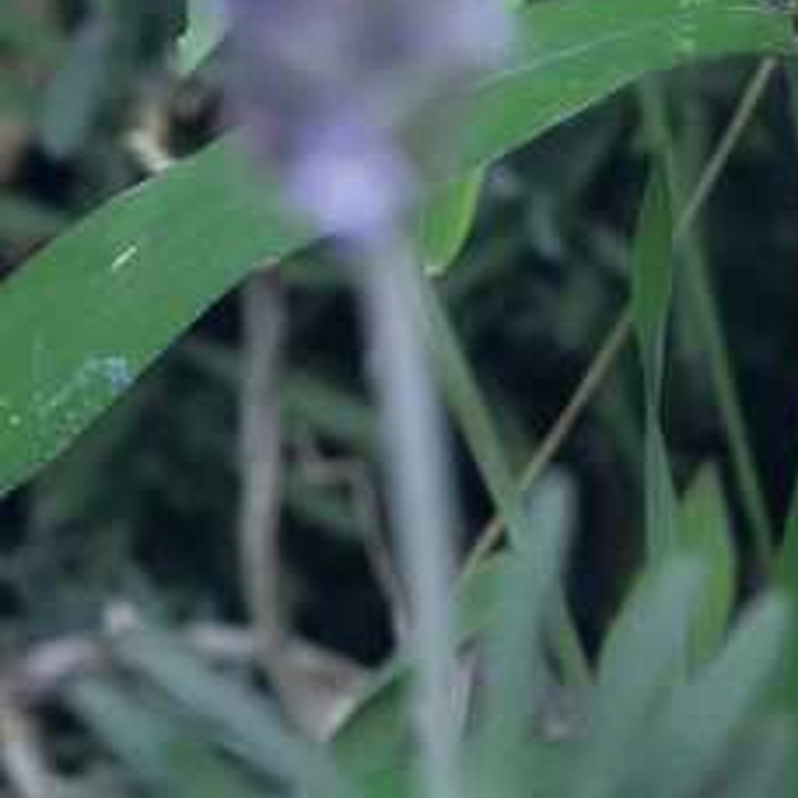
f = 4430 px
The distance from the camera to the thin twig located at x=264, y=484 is 47.7 cm.
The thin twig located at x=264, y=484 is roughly 0.5 cm across.
